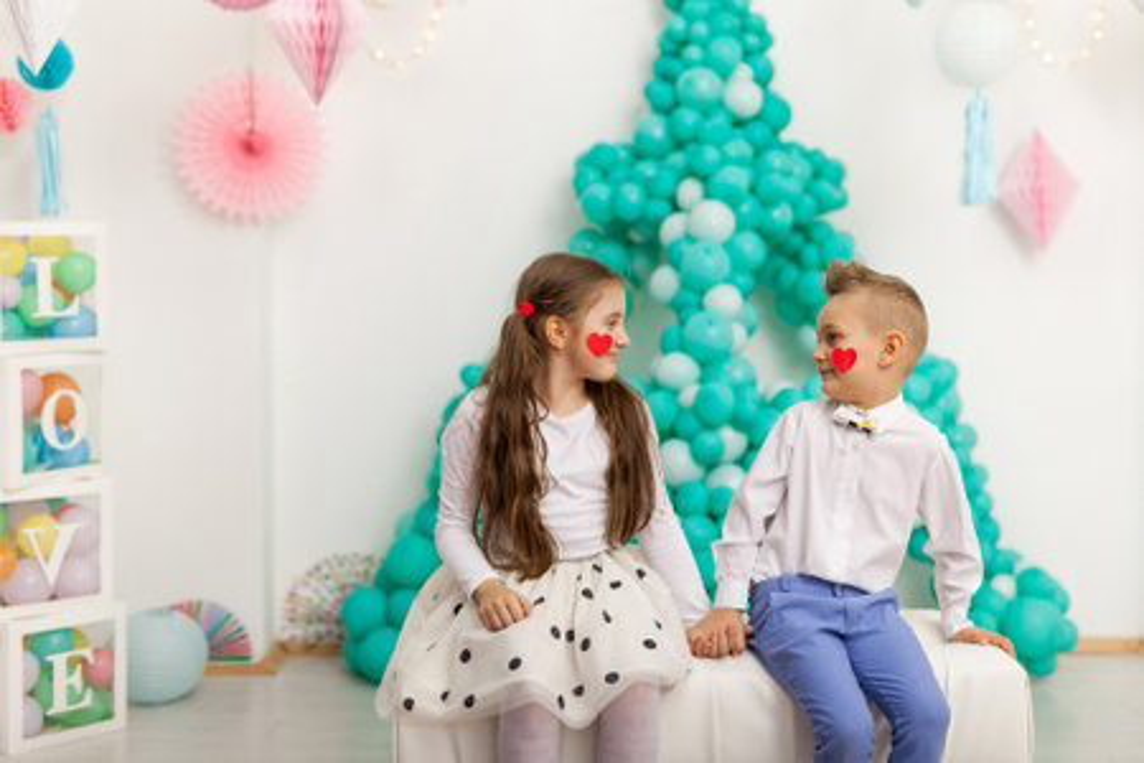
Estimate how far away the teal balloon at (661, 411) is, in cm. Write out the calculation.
Endpoints: (655, 389), (670, 429)
Physical span ≈ 10.3 cm
Apparent span = sqrt((670 - 655)^2 + (429 - 389)^2) = 43 px
Focal length ≈ 1390 px
Distance from the camera = focal length * physical span / apparent span = 1390 * 10.3 / 43 = 333.0 cm
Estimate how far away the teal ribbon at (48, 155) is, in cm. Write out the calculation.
Endpoints: (45, 108), (52, 218)
Physical span ≈ 25.6 cm
Apparent span = sqrt((52 - 45)^2 + (218 - 108)^2) = 110 px
Distance from the camera = focal length * physical span / apparent span = 1390 * 25.6 / 110 = 323.5 cm
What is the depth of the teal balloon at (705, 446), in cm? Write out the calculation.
Endpoints: (707, 430), (707, 467)
Physical span ≈ 8.9 cm
Apparent span = 467 - 430 = 37 px
Distance from the camera = focal length * physical span / apparent span = 1390 * 8.9 / 37 = 334.4 cm
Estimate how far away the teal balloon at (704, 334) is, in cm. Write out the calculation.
Endpoints: (703, 310), (703, 365)
Physical span ≈ 13.1 cm
Apparent span = 365 - 310 = 55 px
Distance from the camera = focal length * physical span / apparent span = 1390 * 13.1 / 55 = 331.1 cm
